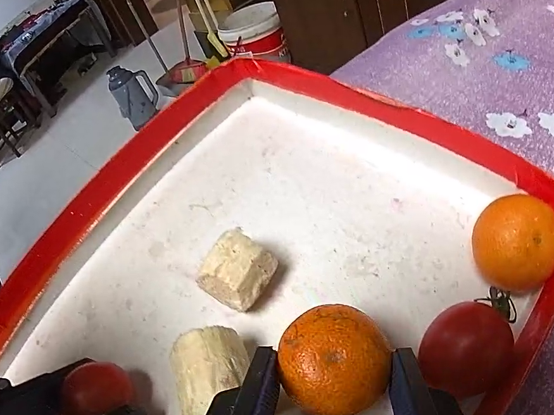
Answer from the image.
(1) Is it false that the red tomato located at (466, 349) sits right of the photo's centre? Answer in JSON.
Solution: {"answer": "no"}
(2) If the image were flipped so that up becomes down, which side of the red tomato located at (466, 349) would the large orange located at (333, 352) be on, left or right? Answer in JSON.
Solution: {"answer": "left"}
